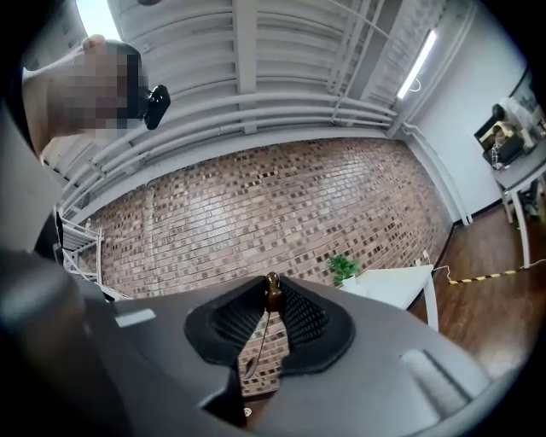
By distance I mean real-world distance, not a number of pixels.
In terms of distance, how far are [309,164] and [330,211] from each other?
57.7 centimetres

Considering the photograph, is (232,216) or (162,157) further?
(162,157)

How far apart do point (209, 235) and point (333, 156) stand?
5.293ft

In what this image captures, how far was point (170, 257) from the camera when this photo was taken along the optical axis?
86.4cm

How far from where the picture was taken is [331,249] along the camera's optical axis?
1.016 meters

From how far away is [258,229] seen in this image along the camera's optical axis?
1028 millimetres

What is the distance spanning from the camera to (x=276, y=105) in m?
1.208

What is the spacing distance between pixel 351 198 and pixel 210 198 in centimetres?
140.1

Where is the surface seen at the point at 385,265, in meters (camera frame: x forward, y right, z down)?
(0.986, 1.084, 0.506)

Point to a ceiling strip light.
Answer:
(418, 63)

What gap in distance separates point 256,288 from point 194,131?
157.6cm

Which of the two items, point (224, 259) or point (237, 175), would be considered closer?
point (224, 259)

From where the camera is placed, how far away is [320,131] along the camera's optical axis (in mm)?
1607

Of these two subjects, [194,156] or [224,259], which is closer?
[224,259]

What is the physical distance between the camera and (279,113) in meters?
1.191

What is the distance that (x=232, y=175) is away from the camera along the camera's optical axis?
1.198 metres

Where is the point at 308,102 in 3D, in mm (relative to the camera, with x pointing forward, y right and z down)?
(1253, 407, -1368)

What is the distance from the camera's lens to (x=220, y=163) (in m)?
1.244
